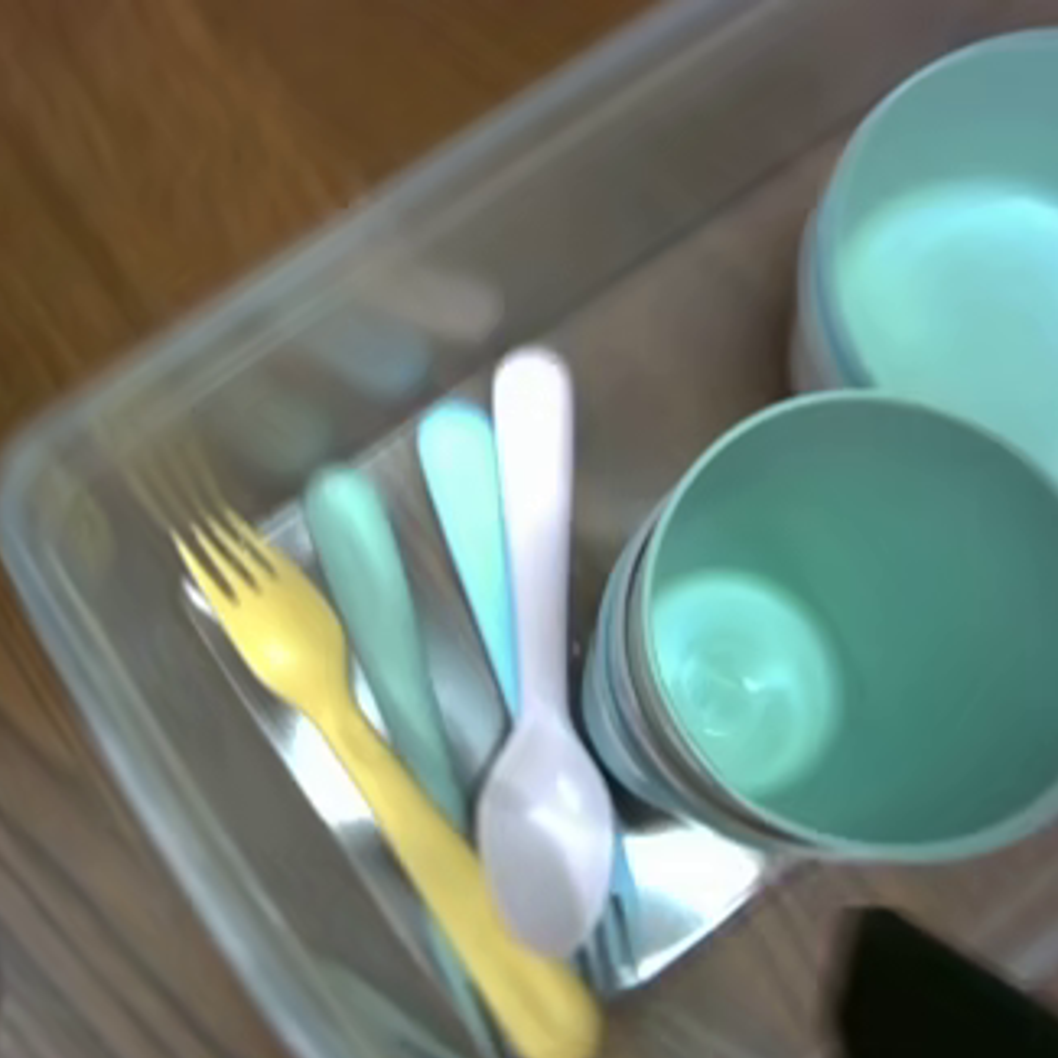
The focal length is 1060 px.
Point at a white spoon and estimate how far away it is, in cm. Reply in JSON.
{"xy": [548, 825], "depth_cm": 25.7}
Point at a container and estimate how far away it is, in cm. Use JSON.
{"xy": [607, 148], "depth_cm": 24.0}
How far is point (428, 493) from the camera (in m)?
0.302
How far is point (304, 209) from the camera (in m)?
0.322
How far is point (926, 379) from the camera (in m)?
0.283
